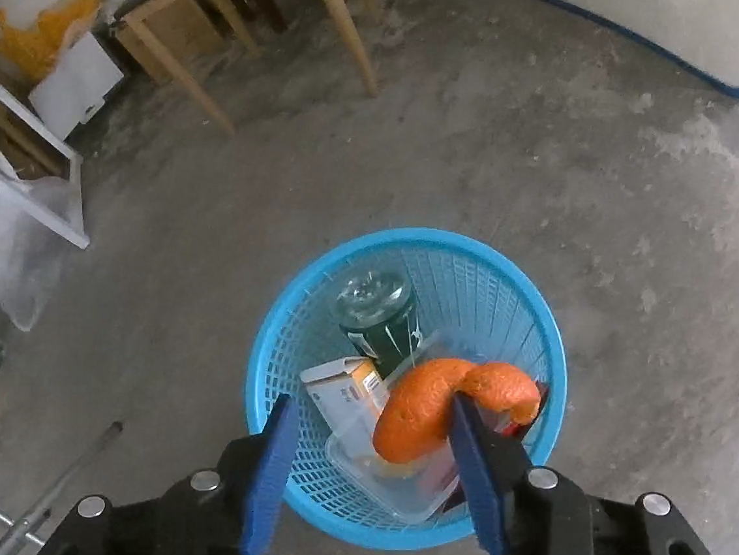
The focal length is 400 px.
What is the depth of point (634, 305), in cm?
43.1
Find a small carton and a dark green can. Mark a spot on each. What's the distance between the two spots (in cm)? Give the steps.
Small carton: at (342, 390), depth ≈ 33.1 cm
Dark green can: at (377, 318), depth ≈ 30.8 cm
Offset across the image ≈ 6.7 cm
Depth offset = 33.1 - 30.8 = 2.3 cm
Total distance = √(offset across the image² + depth offset²) = √(6.7² + 2.3²) = 7.1 cm
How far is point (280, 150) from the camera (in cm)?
73.7
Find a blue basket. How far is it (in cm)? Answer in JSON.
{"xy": [512, 293], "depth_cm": 28.4}
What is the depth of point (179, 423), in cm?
57.5
